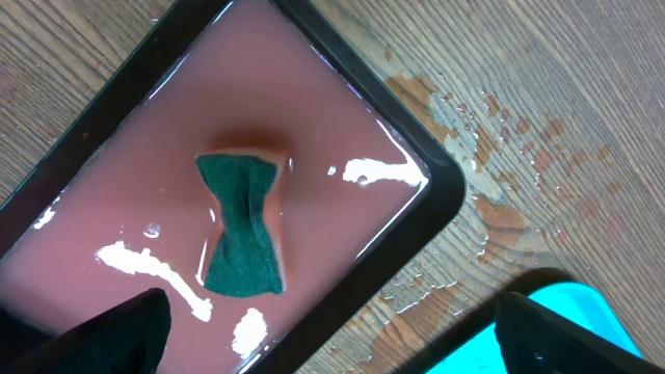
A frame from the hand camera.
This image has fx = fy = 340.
Question: Would a 7 inches advance of the TCP along its approach vector fall short of the green sponge @ [239, 176]? Answer yes or no.
Answer: no

Question: does the gripper's pointing line pass within 1.5 inches of the green sponge @ [239, 176]
Answer yes or no.
Answer: no

